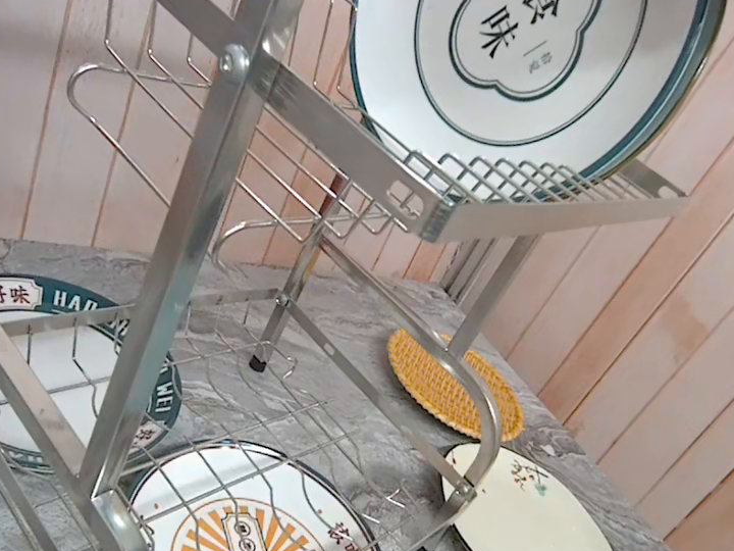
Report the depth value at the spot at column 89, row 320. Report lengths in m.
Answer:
0.55 metres
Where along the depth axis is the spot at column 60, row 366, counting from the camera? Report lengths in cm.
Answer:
52 centimetres
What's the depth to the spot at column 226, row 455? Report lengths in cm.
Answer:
53 centimetres
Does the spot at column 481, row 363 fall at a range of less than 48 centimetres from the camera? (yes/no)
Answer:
no
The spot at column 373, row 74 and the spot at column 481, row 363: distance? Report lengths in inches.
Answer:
20 inches
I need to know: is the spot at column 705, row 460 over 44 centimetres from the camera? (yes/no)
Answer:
yes
